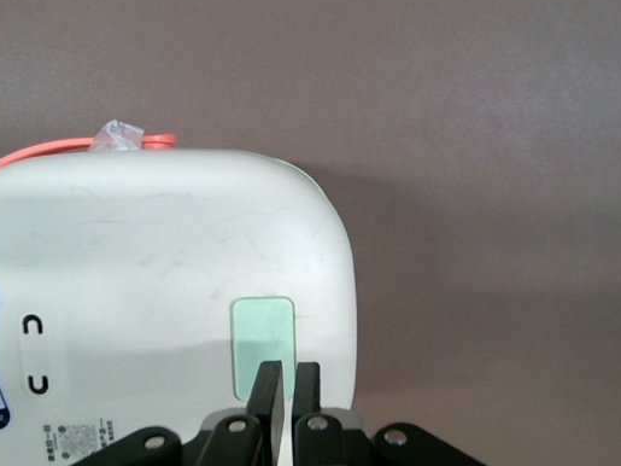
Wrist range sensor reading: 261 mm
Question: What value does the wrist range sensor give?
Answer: The wrist range sensor reads 261 mm.

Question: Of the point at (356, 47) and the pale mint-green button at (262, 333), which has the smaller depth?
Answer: the pale mint-green button at (262, 333)

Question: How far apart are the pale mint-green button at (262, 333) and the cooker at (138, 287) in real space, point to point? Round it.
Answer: 2 in

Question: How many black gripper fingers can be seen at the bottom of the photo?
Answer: There are two black gripper fingers.

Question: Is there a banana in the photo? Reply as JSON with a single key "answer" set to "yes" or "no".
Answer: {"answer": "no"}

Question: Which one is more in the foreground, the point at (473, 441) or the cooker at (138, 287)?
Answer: the cooker at (138, 287)

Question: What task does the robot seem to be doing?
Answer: Pressing a button on an appliance

